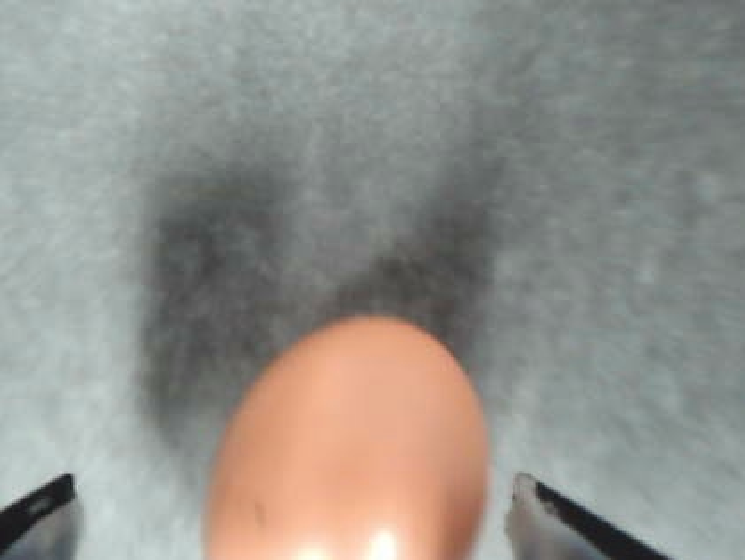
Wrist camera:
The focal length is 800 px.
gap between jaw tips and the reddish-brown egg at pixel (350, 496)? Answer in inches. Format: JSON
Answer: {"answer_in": 1.0}
